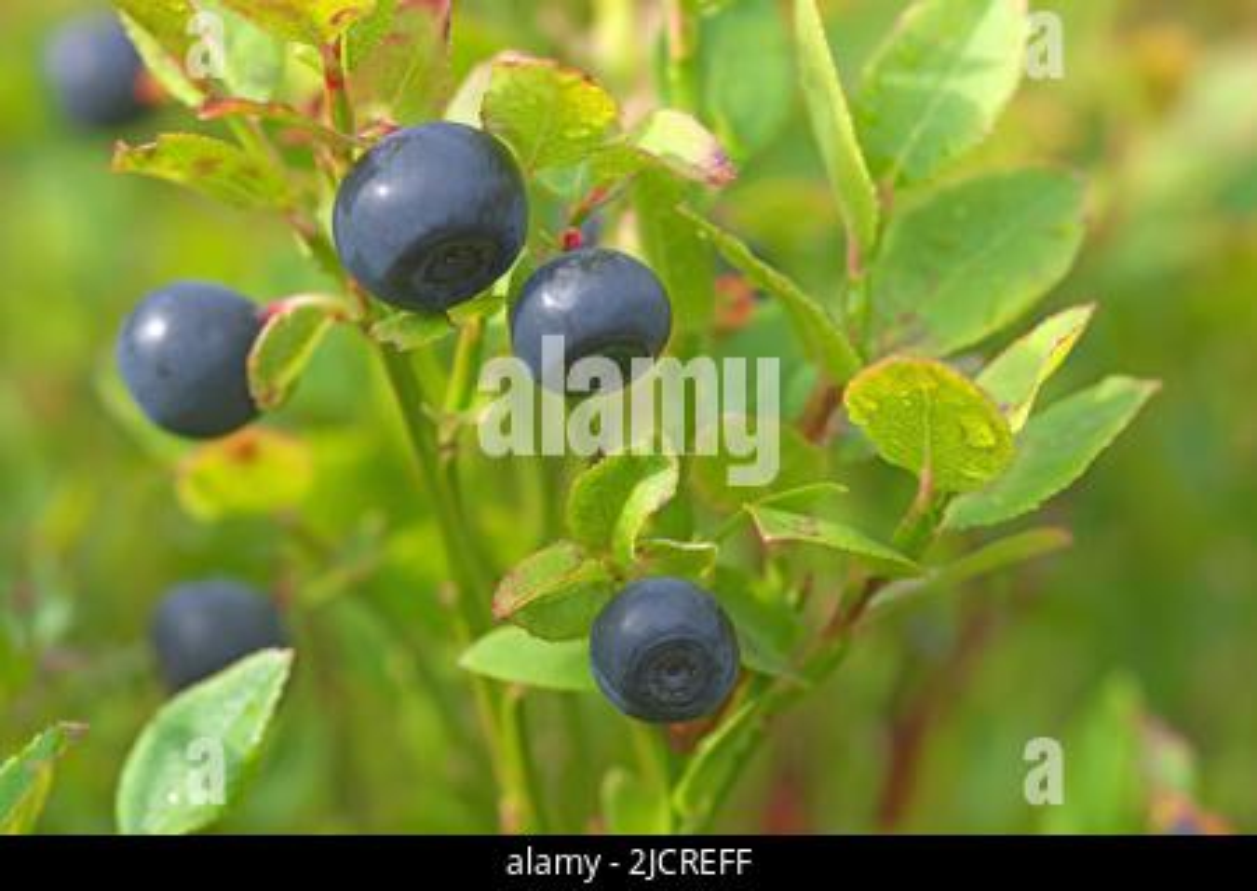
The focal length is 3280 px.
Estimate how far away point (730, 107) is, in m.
0.157
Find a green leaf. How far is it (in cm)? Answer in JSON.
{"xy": [1054, 451], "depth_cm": 14.3}
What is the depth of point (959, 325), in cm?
15.2
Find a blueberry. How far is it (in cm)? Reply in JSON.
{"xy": [431, 216], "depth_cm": 12.8}
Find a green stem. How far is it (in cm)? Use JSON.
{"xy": [465, 593], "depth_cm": 14.9}
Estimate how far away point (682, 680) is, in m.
0.134
